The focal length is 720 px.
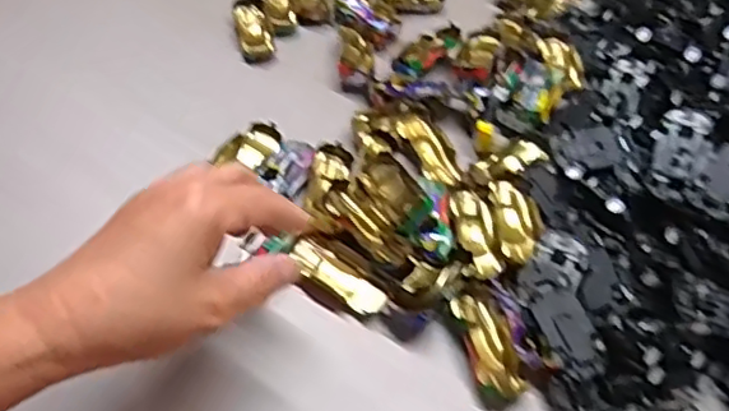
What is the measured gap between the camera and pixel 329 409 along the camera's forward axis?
0.402 m

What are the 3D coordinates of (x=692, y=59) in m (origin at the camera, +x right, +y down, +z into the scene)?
(0.227, -0.104, 0.525)

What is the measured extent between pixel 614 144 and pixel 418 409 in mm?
236

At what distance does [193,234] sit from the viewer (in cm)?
30.1

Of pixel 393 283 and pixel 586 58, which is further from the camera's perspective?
pixel 586 58

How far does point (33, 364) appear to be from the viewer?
26.6 cm

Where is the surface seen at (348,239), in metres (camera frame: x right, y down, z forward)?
(-0.012, 0.020, 0.452)

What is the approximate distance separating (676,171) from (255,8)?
0.341 m

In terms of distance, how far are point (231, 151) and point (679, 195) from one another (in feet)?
0.954

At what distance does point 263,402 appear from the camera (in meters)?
0.396

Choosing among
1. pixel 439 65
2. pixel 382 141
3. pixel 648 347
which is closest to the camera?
pixel 648 347

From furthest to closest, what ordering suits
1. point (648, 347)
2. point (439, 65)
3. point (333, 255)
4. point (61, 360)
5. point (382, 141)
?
point (439, 65) → point (382, 141) → point (333, 255) → point (648, 347) → point (61, 360)

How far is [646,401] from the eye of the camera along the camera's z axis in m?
0.422

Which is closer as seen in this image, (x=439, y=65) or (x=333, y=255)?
(x=333, y=255)

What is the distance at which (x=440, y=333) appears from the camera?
1.412 ft

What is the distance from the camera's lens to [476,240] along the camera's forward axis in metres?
0.477

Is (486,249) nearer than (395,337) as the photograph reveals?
No

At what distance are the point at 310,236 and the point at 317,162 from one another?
59mm

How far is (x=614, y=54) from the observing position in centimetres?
58.8

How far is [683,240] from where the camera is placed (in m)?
0.470

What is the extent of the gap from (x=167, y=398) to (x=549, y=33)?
0.440 metres

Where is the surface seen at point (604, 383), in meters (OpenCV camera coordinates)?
(0.127, 0.094, 0.416)

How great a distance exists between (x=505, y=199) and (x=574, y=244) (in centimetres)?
5.7
